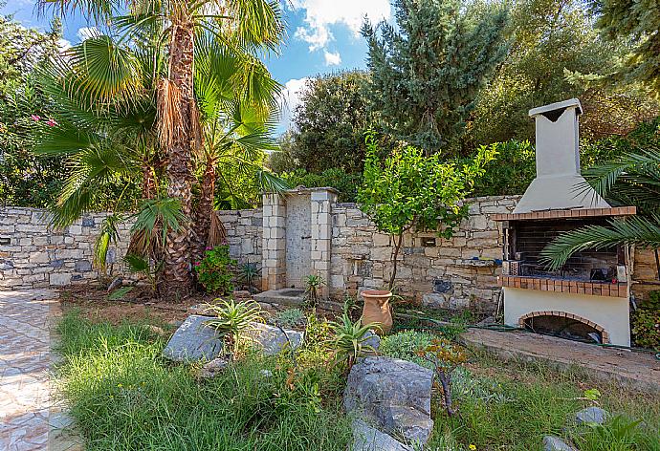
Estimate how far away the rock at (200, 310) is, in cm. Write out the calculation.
Endpoints: (188, 312), (214, 314)
Real span ≈ 33.5 cm
Span in pixels = √((214 - 188)² + (314 - 312)²) = 26 px
Focal length ≈ 350 px
Distance = focal length × real span / span in pixels = 350 × 33.5 / 26 = 451.0 cm
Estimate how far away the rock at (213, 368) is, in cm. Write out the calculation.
Endpoints: (199, 377), (224, 359)
Real span ≈ 22.3 cm
Span in pixels = √((224 - 199)² + (377 - 359)²) = 31 px
Distance = focal length × real span / span in pixels = 350 × 22.3 / 31 = 251.8 cm
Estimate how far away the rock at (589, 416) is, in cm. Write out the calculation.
Endpoints: (575, 414), (607, 416)
Real span ≈ 17.7 cm
Span in pixels = √((607 - 575)² + (416 - 414)²) = 32 px
Distance = focal length × real span / span in pixels = 350 × 17.7 / 32 = 193.6 cm
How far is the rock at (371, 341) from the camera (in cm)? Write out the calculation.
Endpoints: (375, 331), (368, 348)
Real span ≈ 13.8 cm
Span in pixels = √((375 - 368)² + (348 - 331)²) = 18 px
Distance = focal length × real span / span in pixels = 350 × 13.8 / 18 = 268.3 cm
